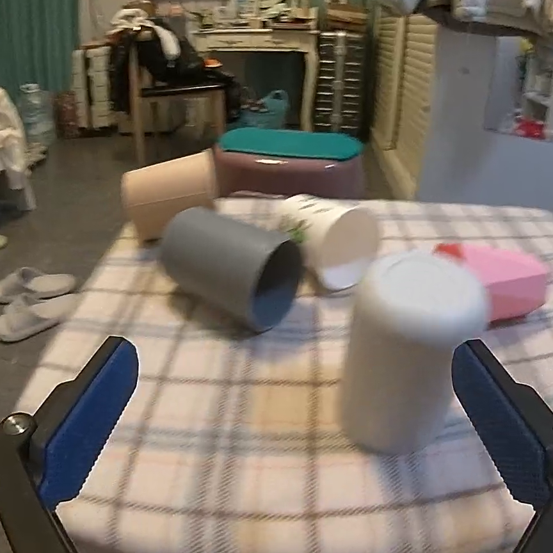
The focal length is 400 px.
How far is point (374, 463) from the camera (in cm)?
19.2
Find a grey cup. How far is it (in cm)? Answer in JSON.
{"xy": [235, 272], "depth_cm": 26.2}
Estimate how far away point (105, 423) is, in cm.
8.3
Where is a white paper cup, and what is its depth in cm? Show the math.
Location: (341, 240)
Opposite edges: (303, 251), (364, 208)
Size in the image = sqrt((364 - 303)^2 + (251 - 208)^2) = 75 px
Real size: about 6.2 cm
Depth = focal length * real size / size in the image = 400 * 6.2 / 75 = 33.1 cm
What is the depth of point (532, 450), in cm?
6.0
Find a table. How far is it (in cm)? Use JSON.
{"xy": [245, 407], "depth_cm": 22.7}
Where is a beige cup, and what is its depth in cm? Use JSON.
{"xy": [165, 196], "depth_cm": 35.9}
